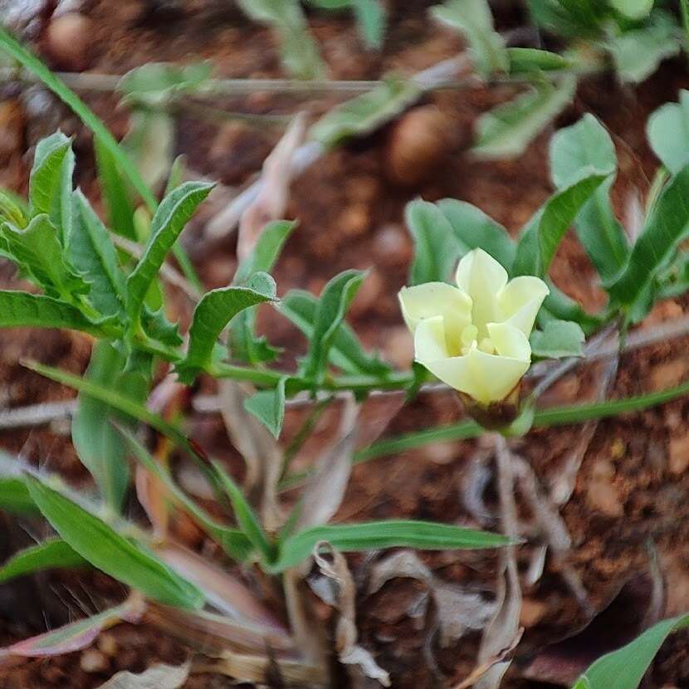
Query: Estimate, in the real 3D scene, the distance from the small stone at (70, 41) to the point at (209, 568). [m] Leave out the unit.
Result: 0.090
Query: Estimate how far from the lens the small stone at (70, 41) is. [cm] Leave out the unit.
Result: 22.6
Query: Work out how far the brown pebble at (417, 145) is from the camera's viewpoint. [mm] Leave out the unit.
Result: 209
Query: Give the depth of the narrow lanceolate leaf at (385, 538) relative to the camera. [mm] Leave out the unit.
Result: 168
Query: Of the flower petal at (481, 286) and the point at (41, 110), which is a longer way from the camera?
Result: point at (41, 110)
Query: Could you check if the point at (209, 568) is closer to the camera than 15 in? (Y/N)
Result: Y
